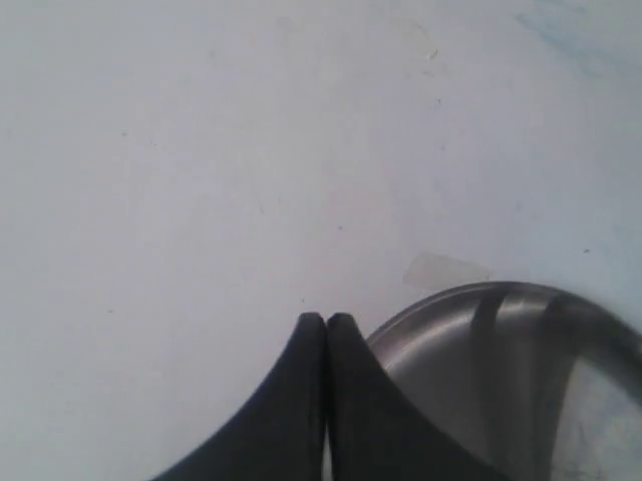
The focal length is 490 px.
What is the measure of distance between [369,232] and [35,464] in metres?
0.183

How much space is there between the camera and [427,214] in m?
0.285

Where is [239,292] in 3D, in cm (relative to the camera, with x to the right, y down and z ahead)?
(-4.0, 3.7, 24.4)

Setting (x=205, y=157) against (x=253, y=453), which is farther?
(x=205, y=157)

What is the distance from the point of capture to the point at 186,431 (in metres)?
0.214

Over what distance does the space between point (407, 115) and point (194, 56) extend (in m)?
0.137

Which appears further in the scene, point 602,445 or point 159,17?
point 159,17

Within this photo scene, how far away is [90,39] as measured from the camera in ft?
0.936

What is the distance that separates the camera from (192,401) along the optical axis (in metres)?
0.219

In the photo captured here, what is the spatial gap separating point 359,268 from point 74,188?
14.9 centimetres

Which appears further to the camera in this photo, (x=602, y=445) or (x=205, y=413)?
(x=602, y=445)

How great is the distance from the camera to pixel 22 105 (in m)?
0.257

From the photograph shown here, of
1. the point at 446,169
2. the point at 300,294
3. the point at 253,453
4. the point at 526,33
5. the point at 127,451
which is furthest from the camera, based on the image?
the point at 526,33

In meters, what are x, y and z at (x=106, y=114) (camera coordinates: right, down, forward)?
(-0.114, -0.056, 0.267)

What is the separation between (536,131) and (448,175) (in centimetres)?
8.2

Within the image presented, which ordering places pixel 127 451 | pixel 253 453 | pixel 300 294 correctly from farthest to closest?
pixel 300 294, pixel 127 451, pixel 253 453

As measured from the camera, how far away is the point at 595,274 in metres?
0.300

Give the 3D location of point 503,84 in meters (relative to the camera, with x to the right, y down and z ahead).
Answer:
(0.128, -0.094, 0.348)

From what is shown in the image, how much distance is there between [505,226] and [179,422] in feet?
0.679

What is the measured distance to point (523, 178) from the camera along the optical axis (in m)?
0.316

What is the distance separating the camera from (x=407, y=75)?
334 mm

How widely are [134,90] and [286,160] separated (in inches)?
3.65

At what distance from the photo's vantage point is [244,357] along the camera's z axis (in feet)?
0.761
